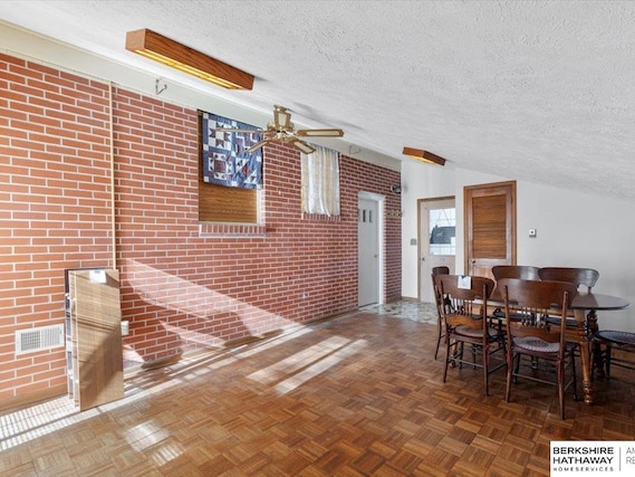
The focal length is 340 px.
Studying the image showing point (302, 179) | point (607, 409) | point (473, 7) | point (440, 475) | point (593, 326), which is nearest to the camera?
point (473, 7)

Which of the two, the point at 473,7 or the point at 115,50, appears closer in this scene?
the point at 473,7

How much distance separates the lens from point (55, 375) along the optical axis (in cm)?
283

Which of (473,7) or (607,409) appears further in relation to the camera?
(607,409)

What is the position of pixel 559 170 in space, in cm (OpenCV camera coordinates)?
(211, -59, 284)

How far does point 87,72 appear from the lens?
9.69 feet

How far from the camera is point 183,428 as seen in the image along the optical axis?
2305mm

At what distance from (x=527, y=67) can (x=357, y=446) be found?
2123 millimetres

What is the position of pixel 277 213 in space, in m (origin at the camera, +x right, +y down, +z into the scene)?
(-0.53, -0.33, 4.55)

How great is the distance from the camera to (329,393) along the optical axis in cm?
275

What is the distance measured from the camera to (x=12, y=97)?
263cm

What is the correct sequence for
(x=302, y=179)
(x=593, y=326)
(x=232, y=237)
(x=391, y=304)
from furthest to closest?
(x=391, y=304)
(x=302, y=179)
(x=232, y=237)
(x=593, y=326)

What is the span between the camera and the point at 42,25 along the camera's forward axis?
251cm

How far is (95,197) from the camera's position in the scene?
303 cm

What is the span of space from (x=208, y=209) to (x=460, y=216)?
379 centimetres

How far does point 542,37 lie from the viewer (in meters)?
0.94

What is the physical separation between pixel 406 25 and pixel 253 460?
225 centimetres

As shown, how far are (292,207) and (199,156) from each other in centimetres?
146

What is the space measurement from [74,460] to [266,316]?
2.51 meters

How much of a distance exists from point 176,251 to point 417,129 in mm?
2630

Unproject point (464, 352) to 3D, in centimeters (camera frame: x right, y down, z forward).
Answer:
(165, 127, 371)

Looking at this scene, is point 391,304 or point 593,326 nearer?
point 593,326

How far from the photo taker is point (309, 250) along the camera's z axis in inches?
197
